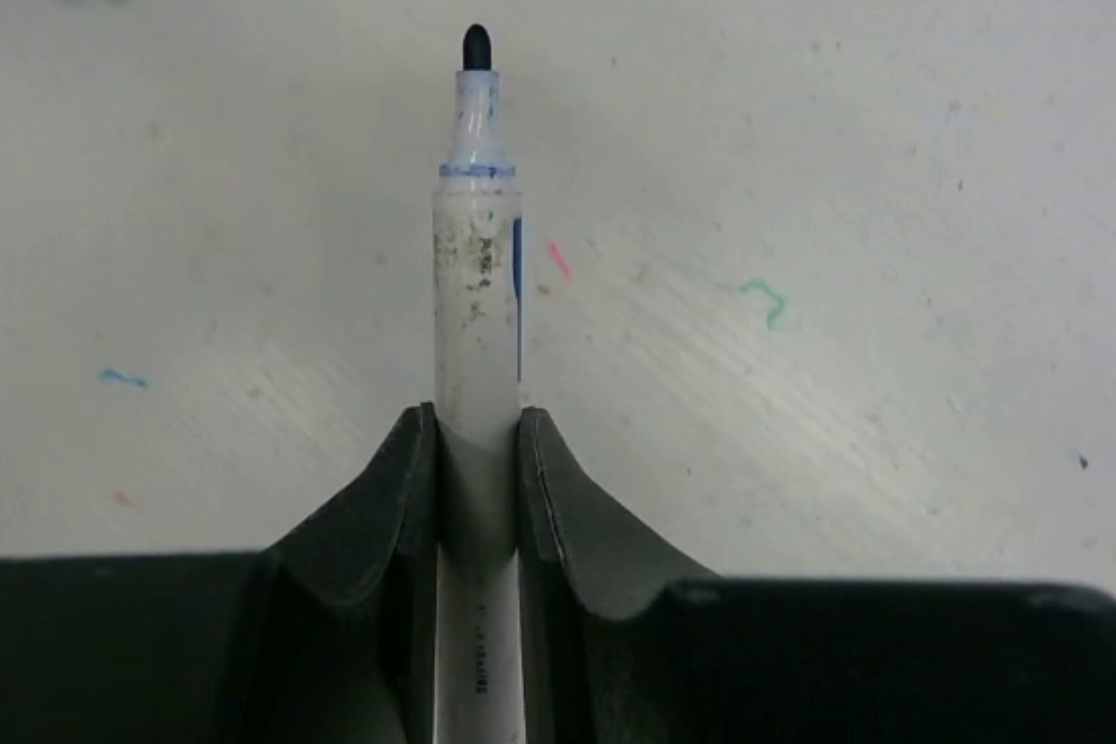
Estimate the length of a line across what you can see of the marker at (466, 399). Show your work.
Actual span ≈ 1.4 cm
Opposite edges: (435, 399), (518, 399)
Span in the image = 518 - 435 = 83 px
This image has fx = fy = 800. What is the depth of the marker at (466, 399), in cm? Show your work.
Depth = focal length * actual span / span in the image = 800 * 1.4 / 83 = 13.5 cm
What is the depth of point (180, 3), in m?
0.260
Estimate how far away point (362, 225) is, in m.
0.245
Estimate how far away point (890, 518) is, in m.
0.222
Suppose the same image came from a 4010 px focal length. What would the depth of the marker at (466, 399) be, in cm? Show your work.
Depth = focal length * actual span / span in the image = 4010 * 1.4 / 83 = 67.6 cm
